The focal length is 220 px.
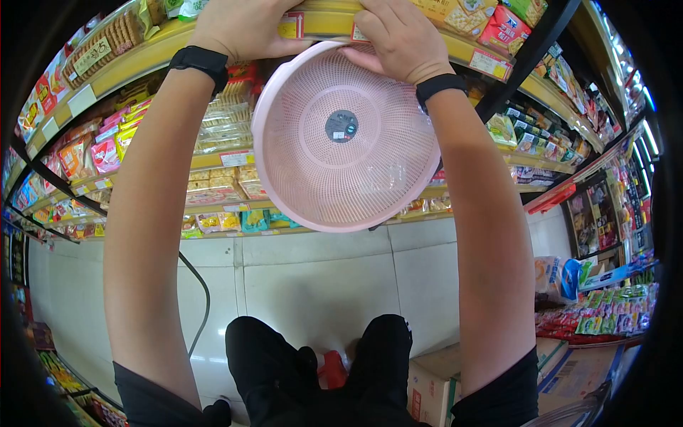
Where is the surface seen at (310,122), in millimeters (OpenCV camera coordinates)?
(-42, -151, 355)

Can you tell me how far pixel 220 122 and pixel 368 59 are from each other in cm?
26.0

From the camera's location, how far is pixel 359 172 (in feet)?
1.39

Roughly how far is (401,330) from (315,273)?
521mm

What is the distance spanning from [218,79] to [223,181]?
393mm

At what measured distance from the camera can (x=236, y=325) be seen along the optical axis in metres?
0.53

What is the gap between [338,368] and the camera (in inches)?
29.61

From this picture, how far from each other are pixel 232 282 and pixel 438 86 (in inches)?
43.20

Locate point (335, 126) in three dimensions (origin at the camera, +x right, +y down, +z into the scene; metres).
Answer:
(0.001, -0.149, 0.372)

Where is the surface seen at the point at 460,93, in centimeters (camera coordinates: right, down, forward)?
(14.4, -13.3, 19.4)

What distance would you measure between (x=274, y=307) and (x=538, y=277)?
154.0 centimetres

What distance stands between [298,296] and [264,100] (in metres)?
0.92

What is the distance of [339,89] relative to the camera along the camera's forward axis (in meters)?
0.34

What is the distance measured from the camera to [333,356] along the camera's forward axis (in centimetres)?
84.5

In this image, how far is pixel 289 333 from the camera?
90.0 centimetres

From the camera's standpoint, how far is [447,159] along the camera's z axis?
0.675ft

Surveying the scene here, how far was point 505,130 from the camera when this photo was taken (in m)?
0.46

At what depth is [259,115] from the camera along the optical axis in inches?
9.17
